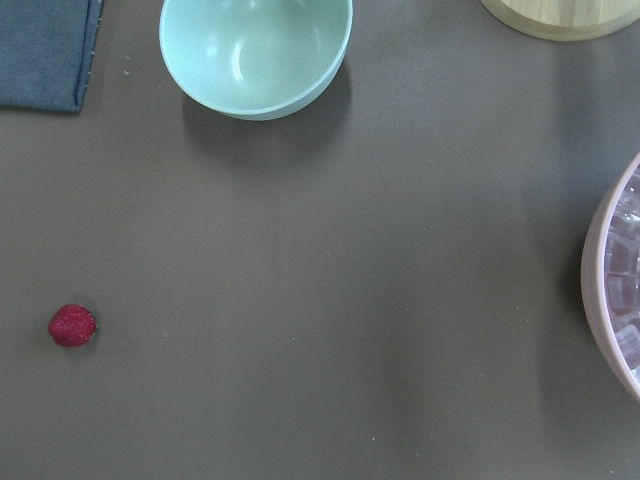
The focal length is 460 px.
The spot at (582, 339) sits 309 millimetres from the camera.
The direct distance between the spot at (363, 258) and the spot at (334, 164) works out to 75 millimetres.
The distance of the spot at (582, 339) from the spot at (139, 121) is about 369 millimetres.
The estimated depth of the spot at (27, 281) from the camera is 376 millimetres.
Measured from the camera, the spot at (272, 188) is 355 millimetres away.
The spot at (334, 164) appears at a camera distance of 350 millimetres.
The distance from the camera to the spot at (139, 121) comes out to 379 millimetres.
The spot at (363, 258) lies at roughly 338 millimetres from the camera.
